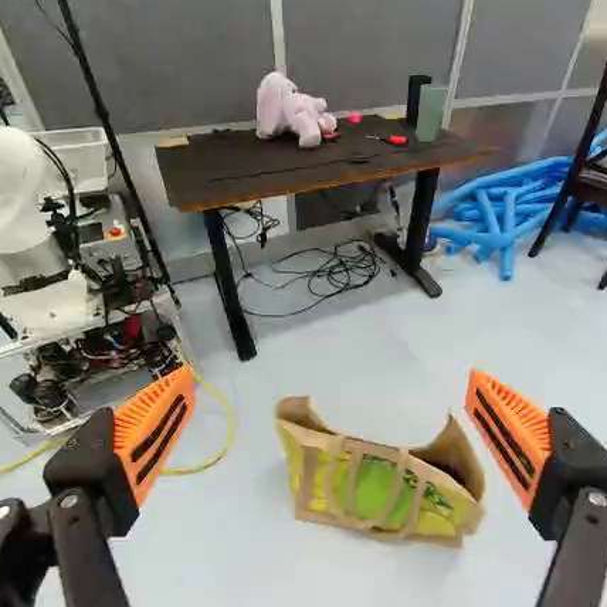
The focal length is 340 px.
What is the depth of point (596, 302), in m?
1.539
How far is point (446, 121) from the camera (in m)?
1.617
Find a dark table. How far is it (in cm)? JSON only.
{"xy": [212, 173], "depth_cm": 92.2}
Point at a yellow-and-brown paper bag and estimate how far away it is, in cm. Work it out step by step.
Position in the image: (349, 491)
Endpoints: (286, 461), (482, 484)
Size in the image = √((482 − 286)² + (484 − 461)²) = 197 px
Actual size ≈ 43.9 cm
Depth = focal length × actual size / size in the image = 340 × 43.9 / 197 = 75.8 cm
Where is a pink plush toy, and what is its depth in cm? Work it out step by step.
Position in the image: (288, 111)
Endpoints: (257, 101), (334, 119)
Size in the image = √((334 − 257)² + (119 − 101)²) = 79 px
Actual size ≈ 24.7 cm
Depth = focal length × actual size / size in the image = 340 × 24.7 / 79 = 106.3 cm
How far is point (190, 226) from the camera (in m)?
1.445
